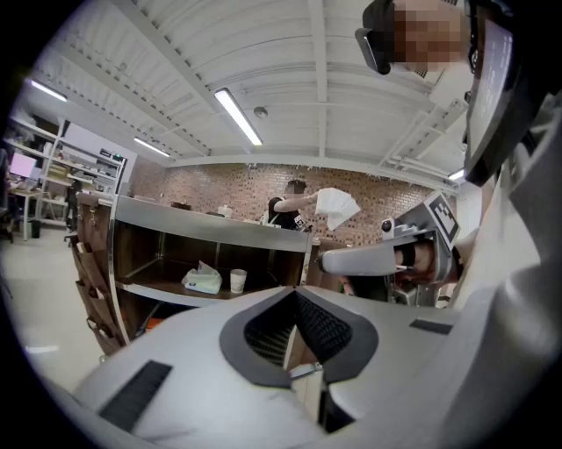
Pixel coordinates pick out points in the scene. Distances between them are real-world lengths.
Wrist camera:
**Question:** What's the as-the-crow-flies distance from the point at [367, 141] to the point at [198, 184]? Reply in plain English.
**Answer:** Best guess: 3.83 m.

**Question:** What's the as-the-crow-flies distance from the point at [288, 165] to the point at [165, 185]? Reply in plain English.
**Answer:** Best guess: 3.85 m.

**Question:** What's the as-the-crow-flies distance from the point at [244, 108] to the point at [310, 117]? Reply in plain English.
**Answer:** Best guess: 1.03 m.

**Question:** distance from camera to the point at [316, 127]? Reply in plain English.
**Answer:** I'd estimate 1.85 m.

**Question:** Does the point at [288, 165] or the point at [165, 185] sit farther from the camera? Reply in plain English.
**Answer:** The point at [165, 185] is deeper.

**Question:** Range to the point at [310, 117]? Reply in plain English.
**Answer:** 1.66 m from the camera.

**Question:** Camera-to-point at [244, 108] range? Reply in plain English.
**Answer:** Maybe 1.63 m.

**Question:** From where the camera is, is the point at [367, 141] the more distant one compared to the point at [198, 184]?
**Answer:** nope

